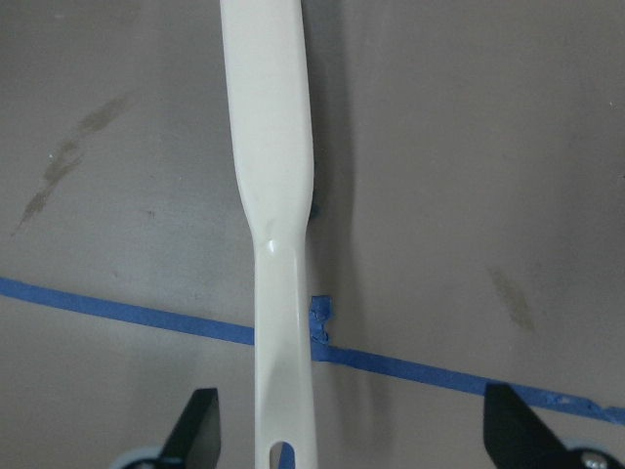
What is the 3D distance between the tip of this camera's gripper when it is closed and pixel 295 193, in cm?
8.6

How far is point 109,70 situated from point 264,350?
189 millimetres

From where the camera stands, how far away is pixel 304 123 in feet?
0.653

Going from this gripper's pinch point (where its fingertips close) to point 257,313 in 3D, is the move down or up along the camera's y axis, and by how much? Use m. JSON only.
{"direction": "up", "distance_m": 0.024}

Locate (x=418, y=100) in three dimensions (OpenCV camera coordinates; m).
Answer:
(0.058, -0.075, 0.253)

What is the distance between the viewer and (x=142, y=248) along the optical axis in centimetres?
25.7

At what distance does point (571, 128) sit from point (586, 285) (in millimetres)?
86

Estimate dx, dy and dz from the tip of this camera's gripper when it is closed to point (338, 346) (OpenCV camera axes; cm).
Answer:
(0.1, 0.4, 8.9)

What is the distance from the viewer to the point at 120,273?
0.844ft

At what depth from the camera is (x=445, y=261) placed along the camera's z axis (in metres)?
0.249

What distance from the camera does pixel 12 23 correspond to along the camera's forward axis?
0.267m

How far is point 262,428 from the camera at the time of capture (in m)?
0.182

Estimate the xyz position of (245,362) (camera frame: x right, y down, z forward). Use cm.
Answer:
(-3.8, 7.1, 25.1)

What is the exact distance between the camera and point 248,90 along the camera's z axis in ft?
0.672

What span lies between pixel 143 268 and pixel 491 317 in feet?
0.639

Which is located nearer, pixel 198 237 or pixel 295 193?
pixel 295 193

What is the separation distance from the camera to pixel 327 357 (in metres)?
0.249

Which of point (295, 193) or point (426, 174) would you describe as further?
point (426, 174)

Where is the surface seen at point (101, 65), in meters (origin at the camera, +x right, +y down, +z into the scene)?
(-0.124, -0.098, 0.263)

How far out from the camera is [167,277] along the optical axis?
0.839 ft

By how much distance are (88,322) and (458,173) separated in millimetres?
224

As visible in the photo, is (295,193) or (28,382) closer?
(295,193)

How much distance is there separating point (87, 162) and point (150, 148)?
38 mm

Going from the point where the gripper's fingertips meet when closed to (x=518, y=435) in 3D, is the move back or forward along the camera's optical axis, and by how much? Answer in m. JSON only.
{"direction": "back", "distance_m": 0.040}

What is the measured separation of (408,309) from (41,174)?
22.3 cm
